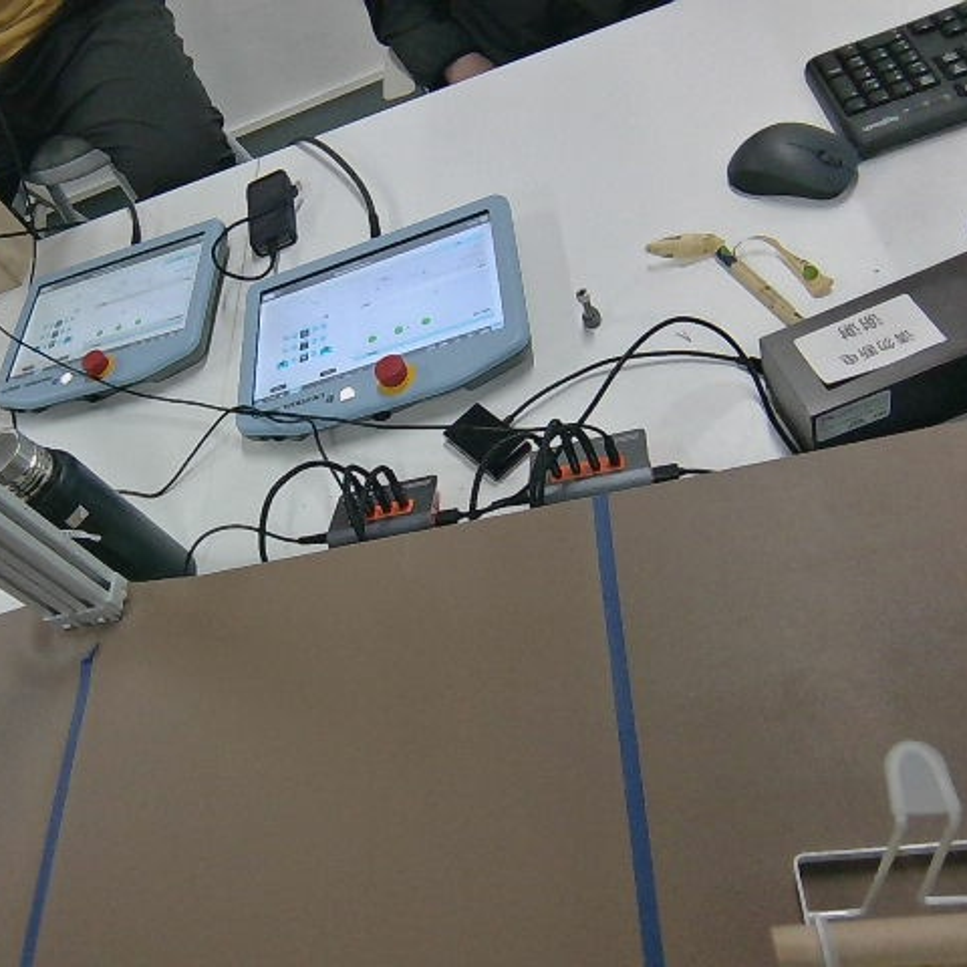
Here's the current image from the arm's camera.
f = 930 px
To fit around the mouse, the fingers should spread 6 cm.
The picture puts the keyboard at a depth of 81 cm.
